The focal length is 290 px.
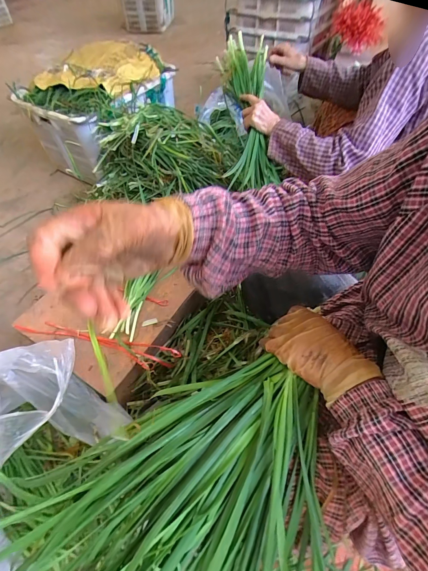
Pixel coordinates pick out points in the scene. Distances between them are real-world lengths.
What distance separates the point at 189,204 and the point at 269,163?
60.7cm

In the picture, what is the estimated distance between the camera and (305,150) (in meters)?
0.746

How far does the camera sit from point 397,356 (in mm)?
298

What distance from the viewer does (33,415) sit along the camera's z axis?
583mm

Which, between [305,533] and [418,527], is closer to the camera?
[418,527]

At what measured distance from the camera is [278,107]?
143.8 cm

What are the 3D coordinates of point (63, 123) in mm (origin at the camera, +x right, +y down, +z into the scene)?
(-594, -639, 1151)

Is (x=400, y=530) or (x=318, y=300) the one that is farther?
(x=318, y=300)

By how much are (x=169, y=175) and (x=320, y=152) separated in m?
0.477

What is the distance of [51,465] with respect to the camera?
0.732 meters

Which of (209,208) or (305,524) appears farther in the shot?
(305,524)

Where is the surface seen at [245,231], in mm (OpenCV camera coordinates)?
(37, -64, 343)

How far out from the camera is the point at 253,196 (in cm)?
36.5

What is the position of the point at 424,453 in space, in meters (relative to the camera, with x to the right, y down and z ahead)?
(0.198, 0.158, 0.275)

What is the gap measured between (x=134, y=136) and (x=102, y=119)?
30.7cm

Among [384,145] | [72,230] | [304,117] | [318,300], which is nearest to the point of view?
[72,230]

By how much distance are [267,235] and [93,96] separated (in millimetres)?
1142

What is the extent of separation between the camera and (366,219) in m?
0.333

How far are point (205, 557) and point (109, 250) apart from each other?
1.113ft

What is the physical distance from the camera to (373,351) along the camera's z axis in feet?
1.381

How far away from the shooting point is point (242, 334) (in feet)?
2.356

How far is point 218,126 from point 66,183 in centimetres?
78.8

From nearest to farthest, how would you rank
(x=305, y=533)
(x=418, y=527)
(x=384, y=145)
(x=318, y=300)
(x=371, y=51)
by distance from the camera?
(x=418, y=527)
(x=305, y=533)
(x=318, y=300)
(x=384, y=145)
(x=371, y=51)
